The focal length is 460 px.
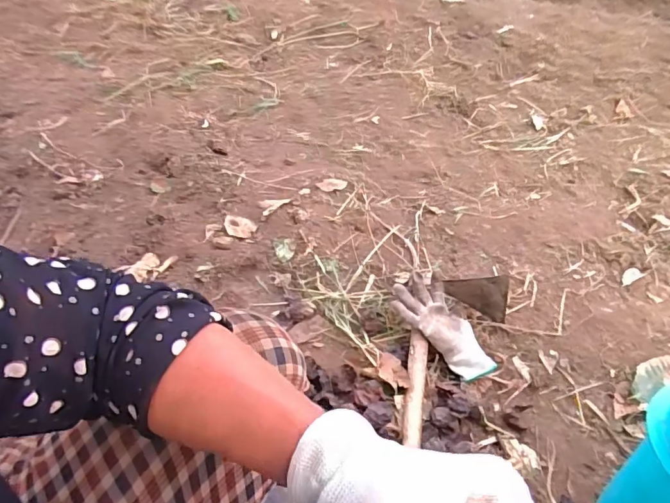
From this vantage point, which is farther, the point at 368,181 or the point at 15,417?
the point at 368,181

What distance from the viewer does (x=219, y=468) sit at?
1.096 feet

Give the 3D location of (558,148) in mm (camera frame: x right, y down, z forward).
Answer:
(672, -310, 1392)

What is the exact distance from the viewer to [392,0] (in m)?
2.21

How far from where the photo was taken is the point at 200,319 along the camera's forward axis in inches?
11.62

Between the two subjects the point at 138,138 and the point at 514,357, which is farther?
the point at 138,138

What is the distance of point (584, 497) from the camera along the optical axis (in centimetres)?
68.0

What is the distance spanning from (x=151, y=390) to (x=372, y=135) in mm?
1248

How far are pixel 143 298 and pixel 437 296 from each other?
0.64 metres

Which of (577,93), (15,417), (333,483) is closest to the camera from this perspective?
(333,483)

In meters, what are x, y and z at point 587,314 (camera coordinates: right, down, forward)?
(0.495, 0.123, 0.906)

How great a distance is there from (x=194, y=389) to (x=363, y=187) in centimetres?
97.0

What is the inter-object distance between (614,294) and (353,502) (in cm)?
94.9

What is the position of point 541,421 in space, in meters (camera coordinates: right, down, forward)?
(0.340, 0.280, 0.761)

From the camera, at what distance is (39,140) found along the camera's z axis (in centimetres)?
131.6

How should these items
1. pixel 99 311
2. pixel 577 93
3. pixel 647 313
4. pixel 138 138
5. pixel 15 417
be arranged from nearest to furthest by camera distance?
pixel 15 417 → pixel 99 311 → pixel 647 313 → pixel 138 138 → pixel 577 93

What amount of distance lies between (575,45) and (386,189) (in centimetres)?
131.7

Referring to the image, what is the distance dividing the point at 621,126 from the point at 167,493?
1.73 metres

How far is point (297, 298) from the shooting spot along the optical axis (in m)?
0.91

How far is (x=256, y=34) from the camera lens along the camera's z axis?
1.91 meters

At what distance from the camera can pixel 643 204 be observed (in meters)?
1.21

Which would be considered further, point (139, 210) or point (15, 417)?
point (139, 210)

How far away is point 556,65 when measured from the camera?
1779mm
